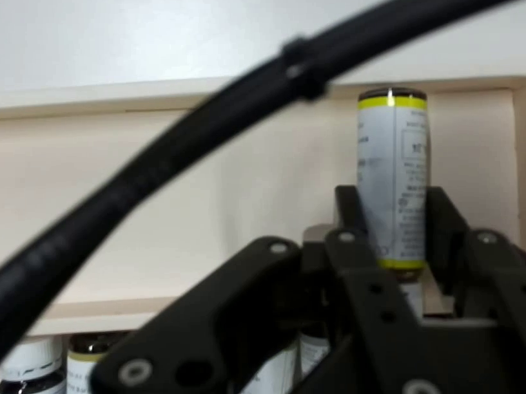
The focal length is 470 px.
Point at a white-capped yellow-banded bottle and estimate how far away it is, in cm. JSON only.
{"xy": [394, 150], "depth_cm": 15.6}
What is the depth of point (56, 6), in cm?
20.0
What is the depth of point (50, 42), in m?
0.200
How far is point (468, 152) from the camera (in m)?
0.197
